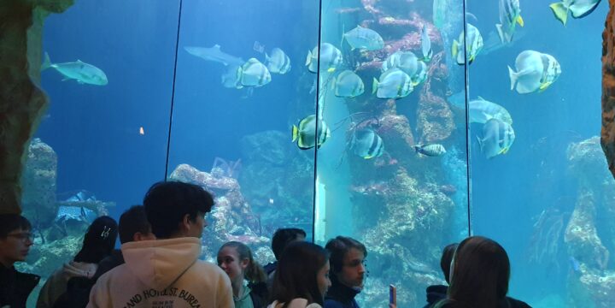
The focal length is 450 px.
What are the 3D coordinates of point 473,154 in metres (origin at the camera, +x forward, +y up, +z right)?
(26.61, -0.03, 9.88)

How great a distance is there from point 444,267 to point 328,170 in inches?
514

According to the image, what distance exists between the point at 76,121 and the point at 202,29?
2465cm

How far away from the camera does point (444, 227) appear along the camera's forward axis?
1119cm

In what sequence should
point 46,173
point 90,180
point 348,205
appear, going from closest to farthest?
point 46,173 < point 348,205 < point 90,180

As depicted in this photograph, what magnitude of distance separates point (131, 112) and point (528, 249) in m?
38.4

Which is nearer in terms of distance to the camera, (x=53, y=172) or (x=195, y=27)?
(x=53, y=172)

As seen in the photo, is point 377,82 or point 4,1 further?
point 377,82

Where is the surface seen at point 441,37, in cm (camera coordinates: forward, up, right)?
(1232, 321, 368)

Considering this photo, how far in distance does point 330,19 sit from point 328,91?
149 inches

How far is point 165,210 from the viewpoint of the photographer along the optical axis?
1604 millimetres

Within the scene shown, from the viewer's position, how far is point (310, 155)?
58.7 ft

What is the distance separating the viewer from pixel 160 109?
160 ft

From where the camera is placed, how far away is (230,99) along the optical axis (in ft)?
181

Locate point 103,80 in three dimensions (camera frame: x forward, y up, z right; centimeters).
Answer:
(922, 150, -420)

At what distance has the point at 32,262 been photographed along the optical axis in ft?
31.1

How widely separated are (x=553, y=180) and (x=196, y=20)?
41497 mm

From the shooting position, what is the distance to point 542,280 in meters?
22.8

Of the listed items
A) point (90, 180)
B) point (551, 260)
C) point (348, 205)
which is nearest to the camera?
point (348, 205)

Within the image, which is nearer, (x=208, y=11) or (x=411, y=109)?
(x=411, y=109)

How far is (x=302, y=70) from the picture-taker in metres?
20.5

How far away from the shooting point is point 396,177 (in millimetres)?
11016

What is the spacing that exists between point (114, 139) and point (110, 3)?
11.0 m
